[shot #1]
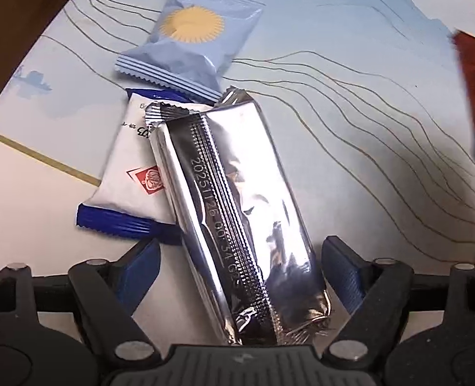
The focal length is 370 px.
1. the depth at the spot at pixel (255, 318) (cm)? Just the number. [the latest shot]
13.5
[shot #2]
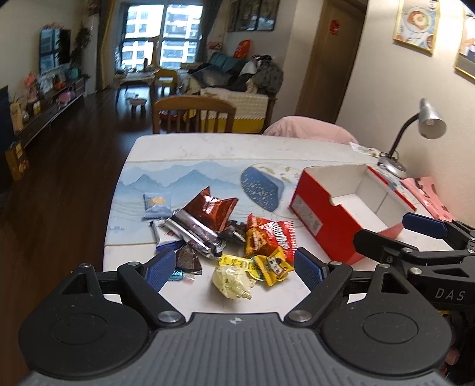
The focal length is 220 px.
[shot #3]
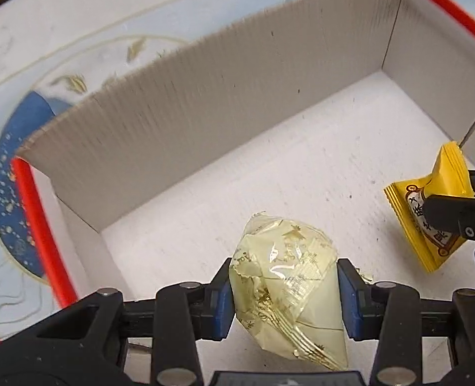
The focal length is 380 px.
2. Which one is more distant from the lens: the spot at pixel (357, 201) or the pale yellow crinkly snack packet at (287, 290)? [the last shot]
spot at pixel (357, 201)
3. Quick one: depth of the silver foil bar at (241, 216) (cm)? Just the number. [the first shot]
14.1
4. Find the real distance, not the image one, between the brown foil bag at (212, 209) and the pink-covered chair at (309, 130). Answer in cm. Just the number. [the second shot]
85.7
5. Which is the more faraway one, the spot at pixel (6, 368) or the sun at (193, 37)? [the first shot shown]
sun at (193, 37)
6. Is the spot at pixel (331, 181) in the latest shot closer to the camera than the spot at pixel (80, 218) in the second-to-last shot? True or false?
true
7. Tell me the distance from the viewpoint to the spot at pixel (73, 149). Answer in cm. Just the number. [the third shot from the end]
18.2
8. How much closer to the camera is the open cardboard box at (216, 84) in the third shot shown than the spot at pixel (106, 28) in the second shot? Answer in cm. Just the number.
266.6
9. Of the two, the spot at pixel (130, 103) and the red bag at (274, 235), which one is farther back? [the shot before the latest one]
spot at pixel (130, 103)
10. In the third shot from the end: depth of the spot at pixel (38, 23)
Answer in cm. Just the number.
111.2
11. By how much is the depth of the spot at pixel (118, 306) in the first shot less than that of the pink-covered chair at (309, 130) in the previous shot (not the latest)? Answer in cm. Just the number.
98.6
